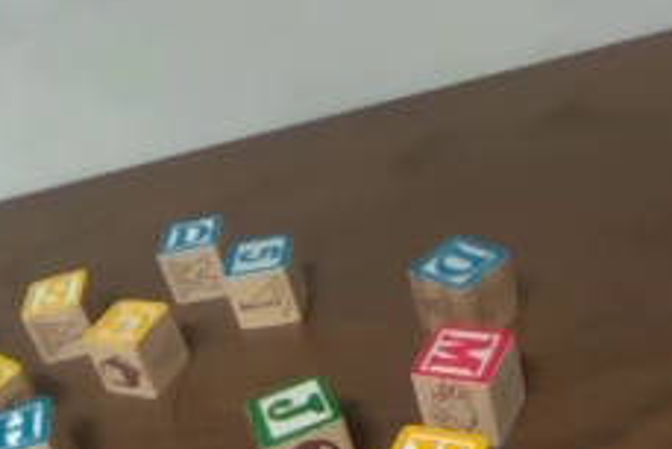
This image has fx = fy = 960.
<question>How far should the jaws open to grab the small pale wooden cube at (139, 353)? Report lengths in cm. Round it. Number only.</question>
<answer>4</answer>
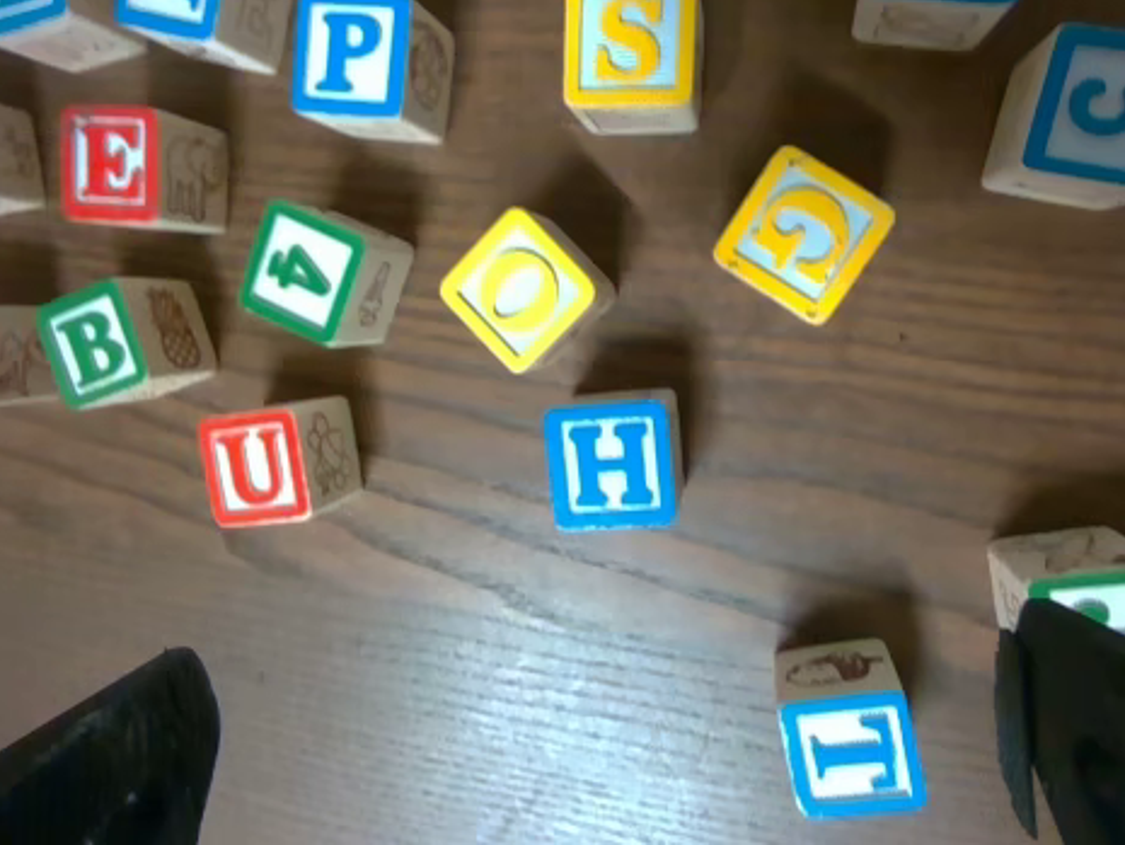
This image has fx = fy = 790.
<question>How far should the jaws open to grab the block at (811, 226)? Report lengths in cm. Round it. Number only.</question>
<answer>3</answer>
